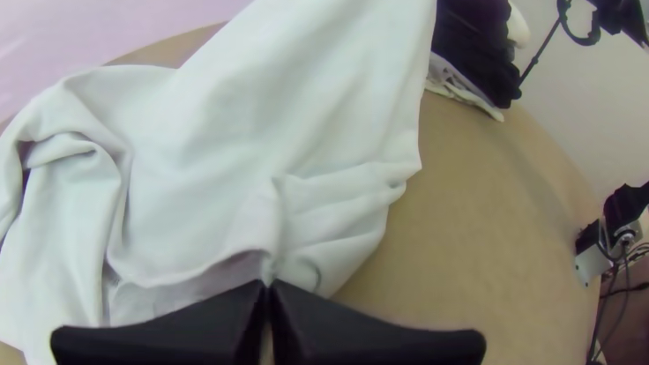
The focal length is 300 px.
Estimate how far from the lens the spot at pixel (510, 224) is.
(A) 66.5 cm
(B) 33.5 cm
(B)
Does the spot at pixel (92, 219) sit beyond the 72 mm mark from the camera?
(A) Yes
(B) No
(A)
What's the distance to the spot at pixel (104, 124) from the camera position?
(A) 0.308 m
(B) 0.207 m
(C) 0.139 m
(B)
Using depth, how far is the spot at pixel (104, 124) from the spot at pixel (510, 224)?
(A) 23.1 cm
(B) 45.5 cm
(B)
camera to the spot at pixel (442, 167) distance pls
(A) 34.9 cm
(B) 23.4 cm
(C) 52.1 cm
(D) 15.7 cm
(A)
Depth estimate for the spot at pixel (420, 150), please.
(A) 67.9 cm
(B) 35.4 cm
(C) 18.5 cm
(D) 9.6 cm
(B)
